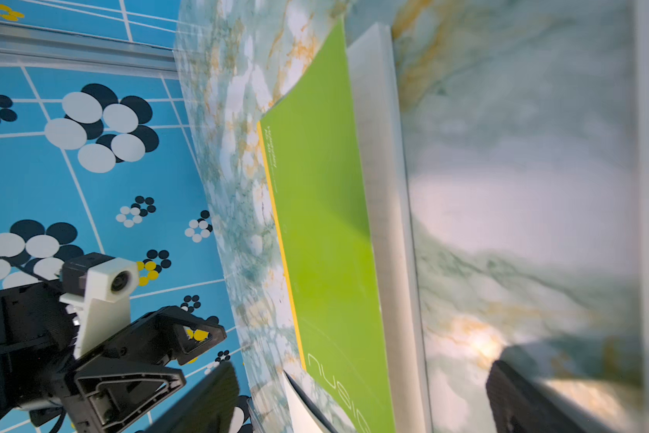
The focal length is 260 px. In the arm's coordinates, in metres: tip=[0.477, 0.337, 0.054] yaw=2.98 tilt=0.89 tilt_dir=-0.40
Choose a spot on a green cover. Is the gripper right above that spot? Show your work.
Green cover: pixel (308, 128)
Where the gripper would land: (415, 334)
Error right in the image ≈ -0.078 m
Error up in the image ≈ 0.085 m
Image right, in the arm's axes = (cos(yaw), sin(yaw)) = (cos(2.98), sin(2.98)) = (-0.987, 0.161)
Image up, in the arm's axes = (-sin(yaw), cos(yaw)) = (-0.161, -0.987)
Move = error right × image right + error up × image up = -0.078 × (-0.987, 0.161) + 0.085 × (-0.161, -0.987) = (0.063, -0.096) m
Target = tip + move = (0.477, 0.337) + (0.063, -0.096) = (0.540, 0.241) m
Length of the move = √(0.063² + (-0.096)²) = 0.115 m
Lined up (within 0.02 m)? 0.115 ≥ 0.02, so no
